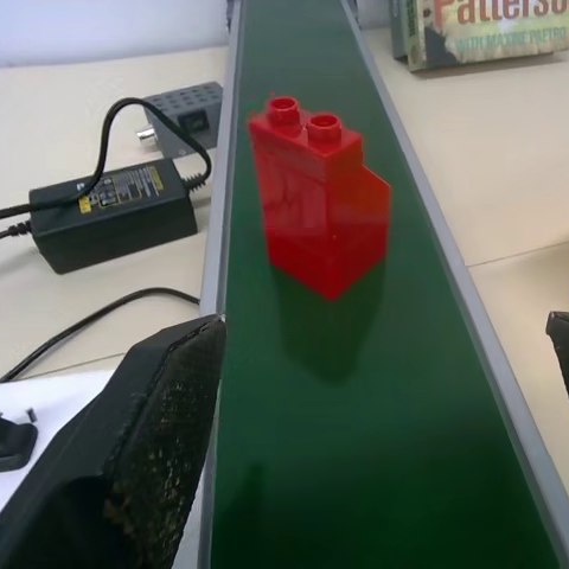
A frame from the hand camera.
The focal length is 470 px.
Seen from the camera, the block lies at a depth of 143 mm.
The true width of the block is 45 mm.
